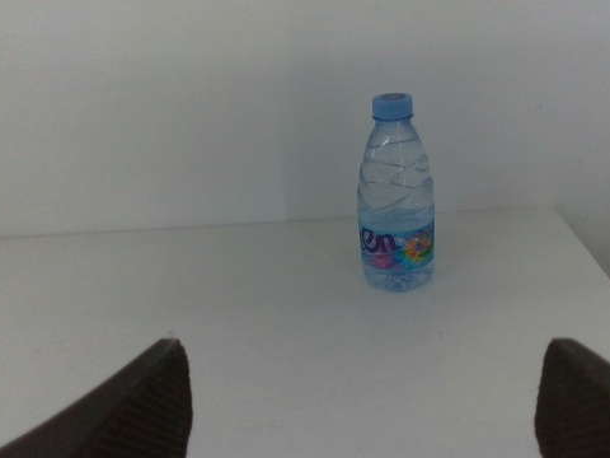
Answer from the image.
What is the depth value of point [529, 314]? Roughly is fine.
46 cm

depth from camera for point [362, 183]
Roughly is fine.
48 cm

Which has the larger distance to the camera, point [487, 298] or point [107, 210]?
point [107, 210]

How far is point [284, 340] from where the picture was taken? Roughly is fine.
46 cm

Which of these is closer to the viewer: point [488, 393] or point [139, 308]?
point [488, 393]

